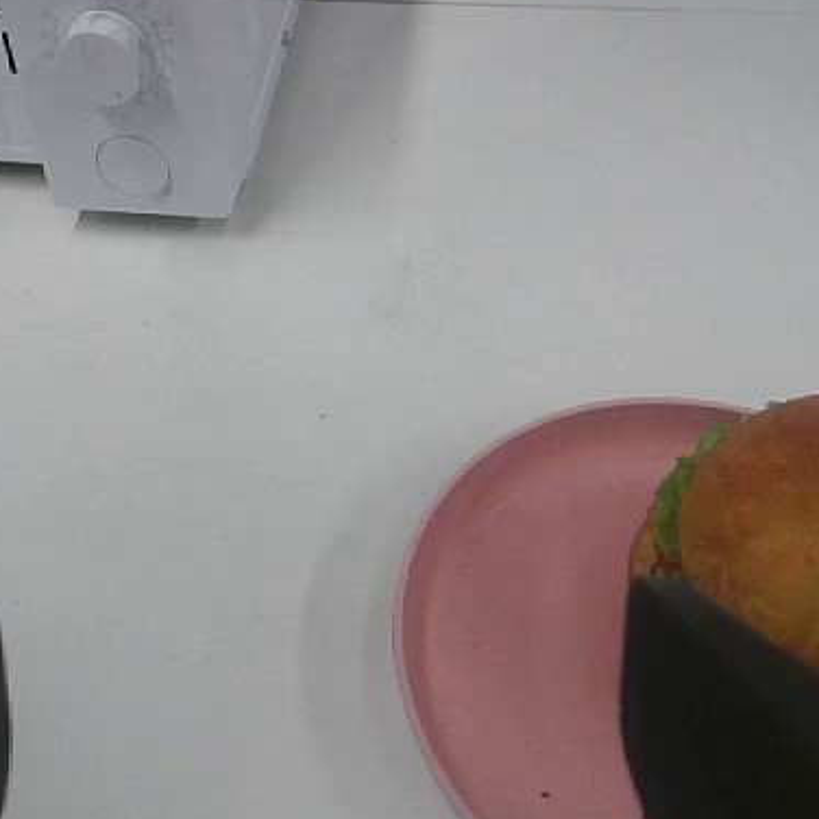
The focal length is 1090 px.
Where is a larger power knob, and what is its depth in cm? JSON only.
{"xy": [107, 62], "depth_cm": 46.1}
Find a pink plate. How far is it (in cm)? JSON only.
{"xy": [512, 595], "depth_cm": 39.8}
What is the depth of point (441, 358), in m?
0.49
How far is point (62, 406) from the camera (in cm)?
47.4
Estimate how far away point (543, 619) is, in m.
0.39
